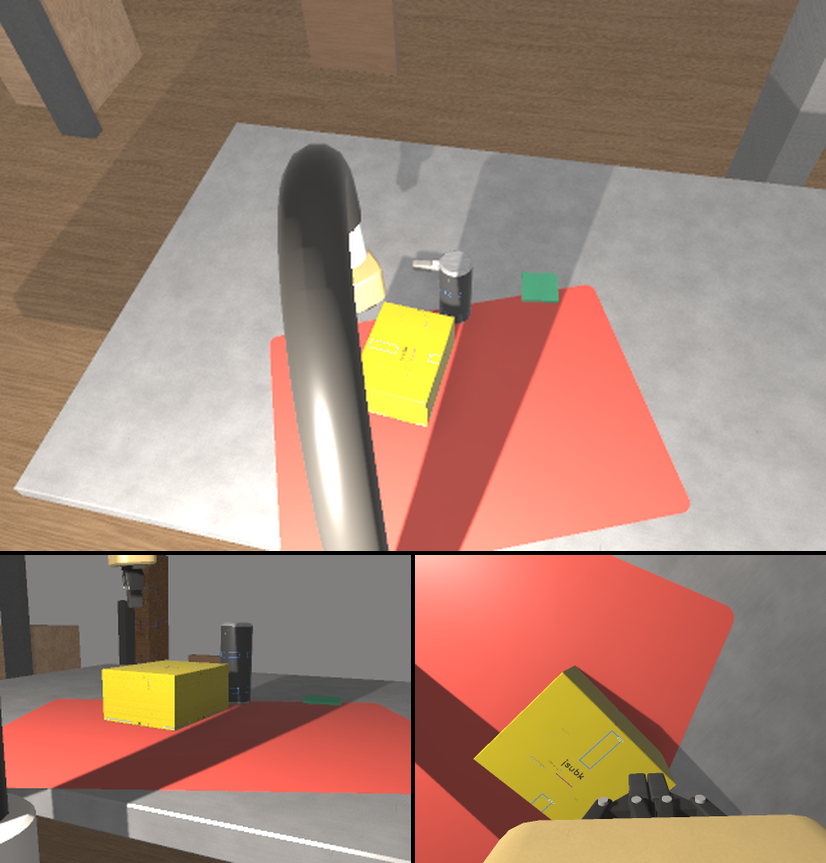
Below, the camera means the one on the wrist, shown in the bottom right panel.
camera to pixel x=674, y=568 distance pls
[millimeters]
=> Somewhere near 239 millimeters.
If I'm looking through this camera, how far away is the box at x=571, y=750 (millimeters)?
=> Somewhere near 215 millimeters.
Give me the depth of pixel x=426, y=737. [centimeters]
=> Maybe 28.1 centimeters.
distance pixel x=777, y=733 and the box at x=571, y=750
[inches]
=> Approximately 10.8 inches.
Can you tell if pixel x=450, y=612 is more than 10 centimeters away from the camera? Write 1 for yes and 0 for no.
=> 1
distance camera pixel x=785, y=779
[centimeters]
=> I'd say 31.9 centimeters.
